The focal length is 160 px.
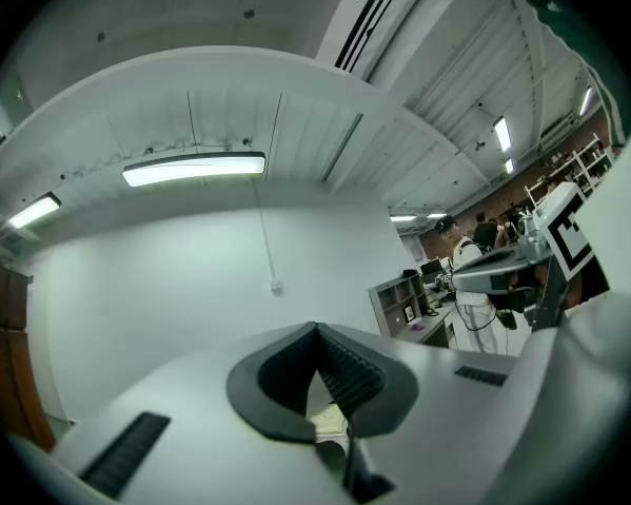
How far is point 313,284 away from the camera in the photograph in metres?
1.432

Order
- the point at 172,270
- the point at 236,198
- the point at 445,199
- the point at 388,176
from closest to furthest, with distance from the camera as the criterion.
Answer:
the point at 172,270, the point at 236,198, the point at 388,176, the point at 445,199

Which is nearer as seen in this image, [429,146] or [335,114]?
[335,114]

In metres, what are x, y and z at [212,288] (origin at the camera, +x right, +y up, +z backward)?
(-0.821, -0.291, -1.122)

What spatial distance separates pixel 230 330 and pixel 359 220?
1741mm

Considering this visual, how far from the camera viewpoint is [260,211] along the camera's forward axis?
1.467m

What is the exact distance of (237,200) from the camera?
4.643 ft

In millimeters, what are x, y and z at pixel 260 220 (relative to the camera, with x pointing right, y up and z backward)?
(-519, 299, -1440)

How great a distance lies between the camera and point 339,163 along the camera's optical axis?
1.606 metres

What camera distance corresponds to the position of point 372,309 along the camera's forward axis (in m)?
1.558

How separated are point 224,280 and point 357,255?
4.314 feet

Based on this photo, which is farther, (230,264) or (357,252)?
(357,252)

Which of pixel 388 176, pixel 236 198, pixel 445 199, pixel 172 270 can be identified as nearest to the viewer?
pixel 172 270

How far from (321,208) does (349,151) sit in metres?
0.671

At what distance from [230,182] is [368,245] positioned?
1661 mm

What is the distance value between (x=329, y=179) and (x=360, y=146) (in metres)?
0.599

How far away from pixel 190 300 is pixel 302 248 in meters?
1.070

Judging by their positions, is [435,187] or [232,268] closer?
[232,268]

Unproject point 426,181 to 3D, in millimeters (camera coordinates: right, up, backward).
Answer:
(1966, 1240, -2349)

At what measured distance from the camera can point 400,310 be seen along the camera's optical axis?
5.507 ft

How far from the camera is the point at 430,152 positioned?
1.661 m

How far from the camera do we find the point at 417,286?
1.767 m

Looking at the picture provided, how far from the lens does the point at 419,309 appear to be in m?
1.671
